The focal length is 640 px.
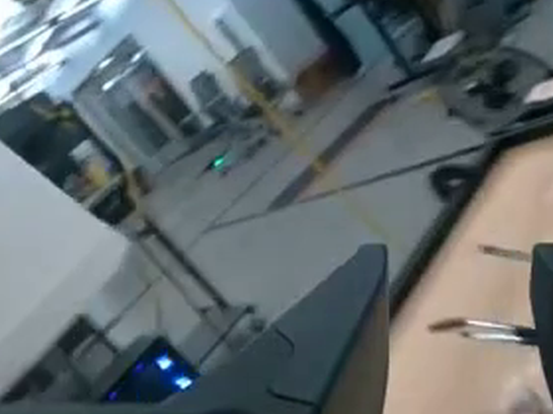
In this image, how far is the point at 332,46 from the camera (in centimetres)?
584.2

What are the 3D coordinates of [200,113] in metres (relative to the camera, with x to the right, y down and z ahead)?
(-0.635, -0.828, 5.762)

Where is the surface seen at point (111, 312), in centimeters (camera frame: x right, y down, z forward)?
(-99.1, 64.7, 429.0)

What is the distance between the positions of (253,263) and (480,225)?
11.231 feet

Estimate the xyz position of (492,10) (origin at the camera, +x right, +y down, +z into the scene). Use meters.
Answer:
(1.563, -1.424, 4.363)

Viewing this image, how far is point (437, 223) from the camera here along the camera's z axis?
781 millimetres

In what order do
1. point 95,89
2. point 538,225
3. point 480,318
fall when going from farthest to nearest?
point 95,89
point 538,225
point 480,318

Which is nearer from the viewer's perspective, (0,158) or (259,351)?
(259,351)

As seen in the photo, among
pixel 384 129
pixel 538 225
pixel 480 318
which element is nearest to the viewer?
pixel 480 318

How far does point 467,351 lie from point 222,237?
4.569m

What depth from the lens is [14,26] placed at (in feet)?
16.420

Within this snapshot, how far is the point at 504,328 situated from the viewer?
549mm

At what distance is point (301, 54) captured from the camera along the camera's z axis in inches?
229.72

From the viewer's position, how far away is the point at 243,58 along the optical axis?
576.4cm

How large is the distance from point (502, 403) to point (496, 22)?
14.132 feet

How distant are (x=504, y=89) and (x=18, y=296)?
2798 millimetres

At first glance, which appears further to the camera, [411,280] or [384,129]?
[384,129]

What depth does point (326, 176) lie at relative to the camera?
4.611 metres

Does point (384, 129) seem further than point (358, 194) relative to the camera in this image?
Yes

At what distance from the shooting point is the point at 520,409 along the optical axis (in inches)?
18.28

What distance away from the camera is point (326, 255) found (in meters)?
3.445

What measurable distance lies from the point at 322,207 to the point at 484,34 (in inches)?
65.90

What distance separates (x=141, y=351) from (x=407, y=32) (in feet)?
11.075
